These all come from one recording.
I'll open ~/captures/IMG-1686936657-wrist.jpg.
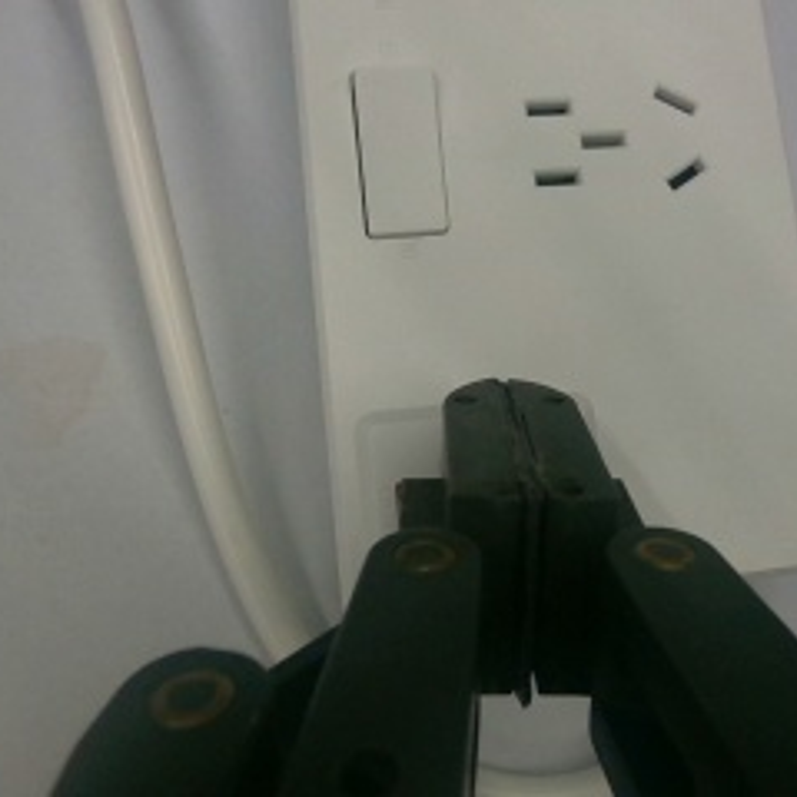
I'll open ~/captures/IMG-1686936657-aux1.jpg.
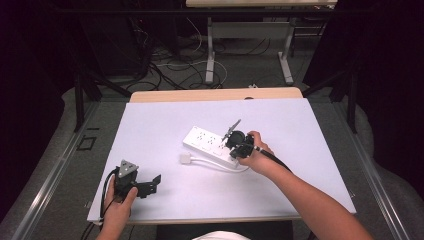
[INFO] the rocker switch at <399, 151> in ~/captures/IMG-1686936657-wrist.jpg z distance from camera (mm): 120
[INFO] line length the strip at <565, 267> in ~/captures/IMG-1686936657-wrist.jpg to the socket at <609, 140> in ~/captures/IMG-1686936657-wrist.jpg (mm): 24
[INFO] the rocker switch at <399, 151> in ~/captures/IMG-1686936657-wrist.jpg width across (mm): 13
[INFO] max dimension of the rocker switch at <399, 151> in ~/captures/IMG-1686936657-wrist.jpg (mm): 29
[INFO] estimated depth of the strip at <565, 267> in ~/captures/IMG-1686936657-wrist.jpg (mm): 120
